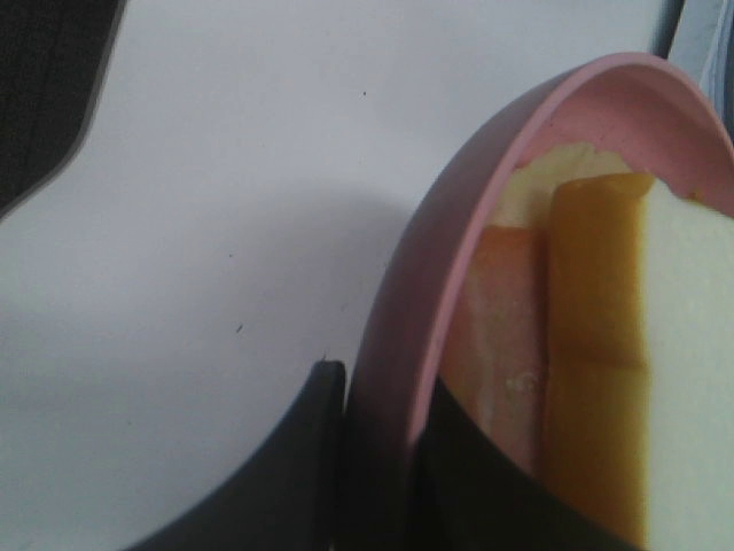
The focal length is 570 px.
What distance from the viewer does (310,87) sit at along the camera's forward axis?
278mm

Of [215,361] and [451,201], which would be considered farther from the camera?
[215,361]

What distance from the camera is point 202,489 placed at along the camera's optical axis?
11.00 inches

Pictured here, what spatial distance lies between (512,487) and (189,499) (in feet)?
0.804

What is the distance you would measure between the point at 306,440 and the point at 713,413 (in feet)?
0.307

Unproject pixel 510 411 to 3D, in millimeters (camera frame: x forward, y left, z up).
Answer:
(117, -29, -32)

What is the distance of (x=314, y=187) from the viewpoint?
28.9 cm

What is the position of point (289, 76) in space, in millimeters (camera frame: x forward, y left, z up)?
(271, 36, 84)

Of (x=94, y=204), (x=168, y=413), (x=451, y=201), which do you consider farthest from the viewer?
(x=168, y=413)

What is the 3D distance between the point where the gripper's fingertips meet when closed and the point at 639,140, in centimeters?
11.8

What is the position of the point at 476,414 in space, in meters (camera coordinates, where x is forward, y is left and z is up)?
(0.117, -0.022, -0.033)

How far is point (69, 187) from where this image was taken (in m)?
0.225

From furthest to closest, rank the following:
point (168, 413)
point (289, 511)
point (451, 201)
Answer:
point (168, 413), point (451, 201), point (289, 511)

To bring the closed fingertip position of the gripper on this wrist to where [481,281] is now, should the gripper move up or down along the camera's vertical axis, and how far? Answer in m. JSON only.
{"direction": "up", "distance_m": 0.026}

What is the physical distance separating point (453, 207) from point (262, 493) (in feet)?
0.175

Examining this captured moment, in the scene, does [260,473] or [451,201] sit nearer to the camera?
[260,473]

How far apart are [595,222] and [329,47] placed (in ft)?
0.667

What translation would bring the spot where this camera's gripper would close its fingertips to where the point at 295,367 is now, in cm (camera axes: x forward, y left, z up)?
(17.9, 3.8, -2.8)

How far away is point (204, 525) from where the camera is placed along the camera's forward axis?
0.209ft

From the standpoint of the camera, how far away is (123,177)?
0.236 metres

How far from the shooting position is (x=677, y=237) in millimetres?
116

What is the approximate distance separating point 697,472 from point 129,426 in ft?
0.724

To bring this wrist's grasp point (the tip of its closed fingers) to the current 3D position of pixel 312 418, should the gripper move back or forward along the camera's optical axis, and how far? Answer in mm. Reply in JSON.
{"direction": "back", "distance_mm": 30}

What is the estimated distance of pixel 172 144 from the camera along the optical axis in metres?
0.245

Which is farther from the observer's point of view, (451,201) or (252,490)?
(451,201)

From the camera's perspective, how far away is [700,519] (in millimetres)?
120

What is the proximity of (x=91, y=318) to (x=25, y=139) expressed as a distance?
7.4 cm
